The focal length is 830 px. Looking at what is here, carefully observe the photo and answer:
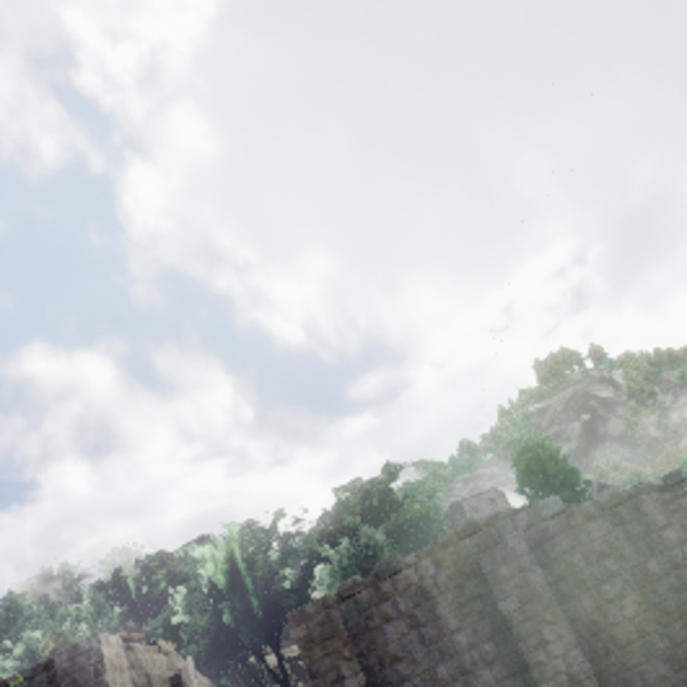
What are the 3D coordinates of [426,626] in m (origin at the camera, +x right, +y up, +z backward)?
(2.11, -7.03, -21.17)

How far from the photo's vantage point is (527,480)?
153ft

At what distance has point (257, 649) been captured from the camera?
60723mm

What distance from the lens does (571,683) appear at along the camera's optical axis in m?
19.5

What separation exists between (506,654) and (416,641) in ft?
7.34

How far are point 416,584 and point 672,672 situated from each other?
627 cm

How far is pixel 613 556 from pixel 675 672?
280cm

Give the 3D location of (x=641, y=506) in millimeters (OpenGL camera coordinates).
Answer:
(7450, -4054, -20742)

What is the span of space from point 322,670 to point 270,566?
1636 inches

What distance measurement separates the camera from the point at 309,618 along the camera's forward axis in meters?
21.7

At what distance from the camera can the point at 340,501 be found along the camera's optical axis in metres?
65.8

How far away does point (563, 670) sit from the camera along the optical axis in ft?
64.5

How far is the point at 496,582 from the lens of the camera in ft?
67.9

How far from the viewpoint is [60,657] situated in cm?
2221

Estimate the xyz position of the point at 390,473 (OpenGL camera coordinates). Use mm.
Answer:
(3803, -10183, -66128)

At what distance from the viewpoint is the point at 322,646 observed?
21.3m
